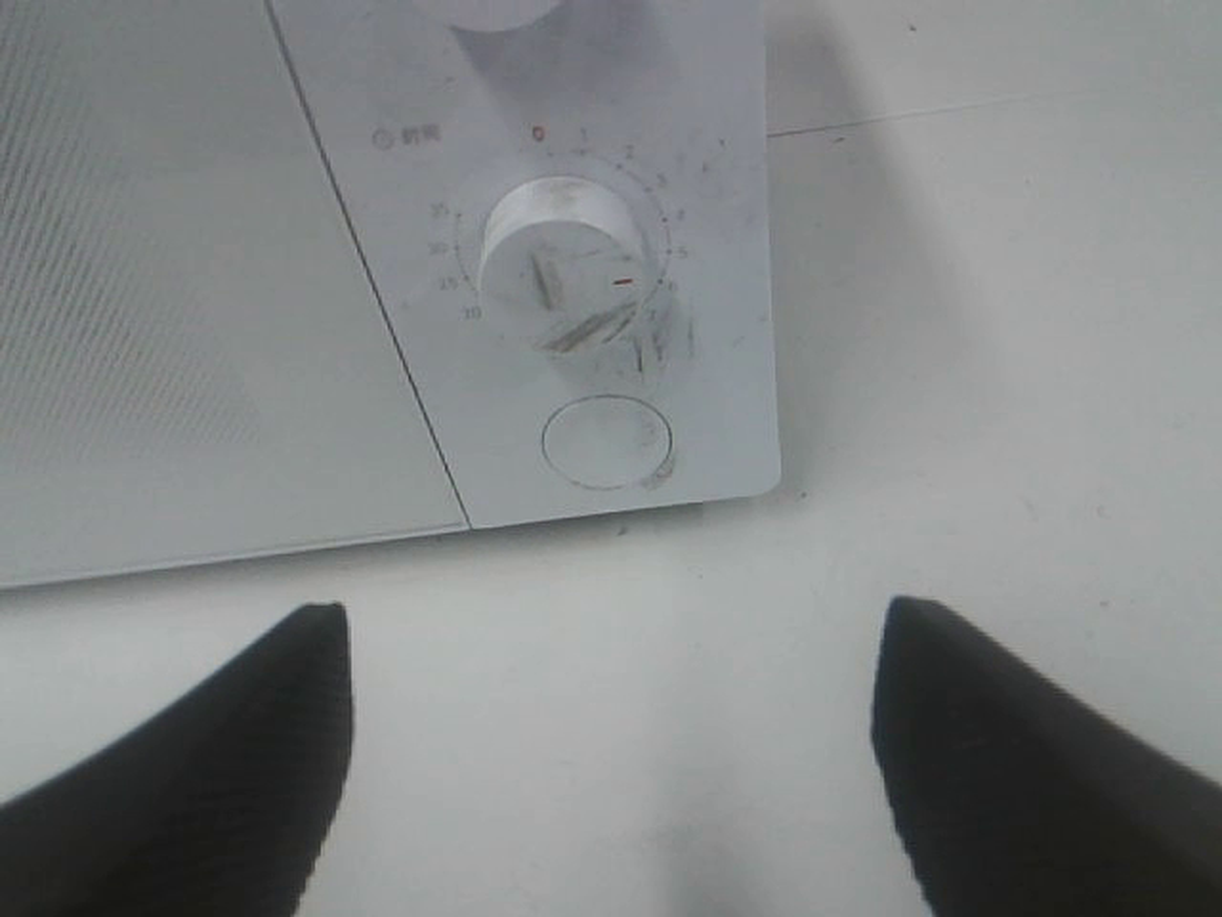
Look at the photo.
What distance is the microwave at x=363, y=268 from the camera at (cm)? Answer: Approximately 22.3 cm.
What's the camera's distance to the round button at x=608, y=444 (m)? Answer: Approximately 0.261 m.
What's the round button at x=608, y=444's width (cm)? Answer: Approximately 3.5 cm.
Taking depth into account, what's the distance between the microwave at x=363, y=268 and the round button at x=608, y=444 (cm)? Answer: Approximately 8.0 cm.
